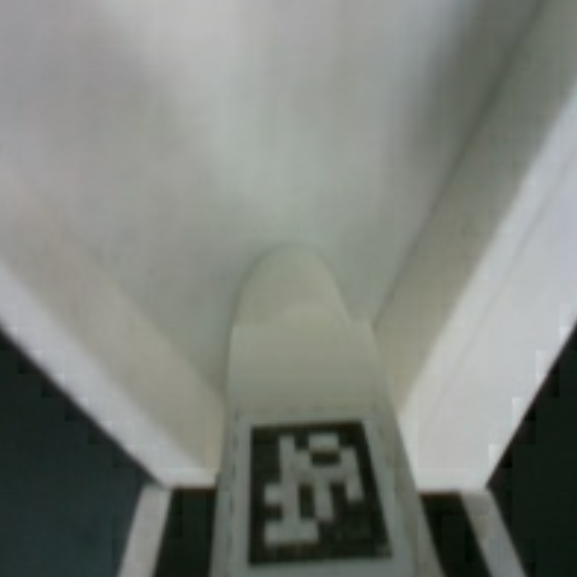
The estimated depth of the surface at (133, 443) from the camera is 105mm.
The estimated depth of the surface at (19, 125) from the camera is 112mm.
The Euclidean distance from the surface at (289, 104) to the surface at (19, 125) measures 67mm.
The picture puts the surface at (281, 266) at a depth of 121mm.
The surface at (281, 210) has a depth from the camera of 126mm.
From where the picture was taken, the surface at (289, 104) is about 120mm away.
